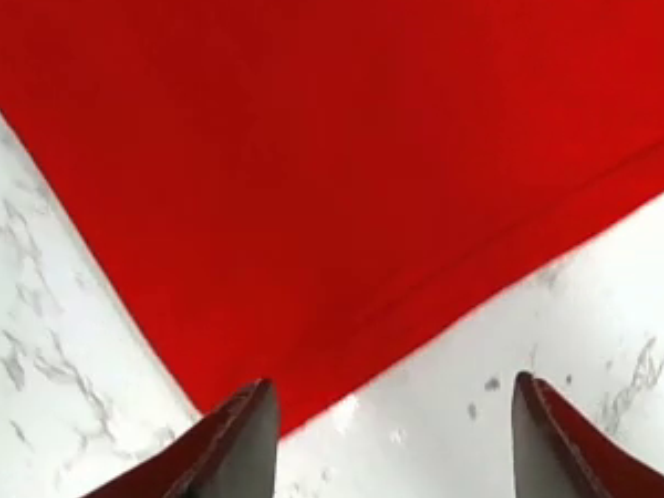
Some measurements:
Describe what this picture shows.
A flat piece of red fabric lies on a white marbled surface, with two dark gripper fingers showing at the bottom edge.
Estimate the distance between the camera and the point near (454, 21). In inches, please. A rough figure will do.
approx. 10 inches
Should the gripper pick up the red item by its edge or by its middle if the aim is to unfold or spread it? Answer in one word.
Edge
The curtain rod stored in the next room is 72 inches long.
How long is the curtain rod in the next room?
The curtain rod is 72 inches long.
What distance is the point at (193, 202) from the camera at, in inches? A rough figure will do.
approx. 11 inches
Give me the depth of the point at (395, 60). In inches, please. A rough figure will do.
approx. 10 inches
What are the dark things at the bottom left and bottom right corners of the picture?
They look like the two fingers of the gripper that the camera is mounted on.
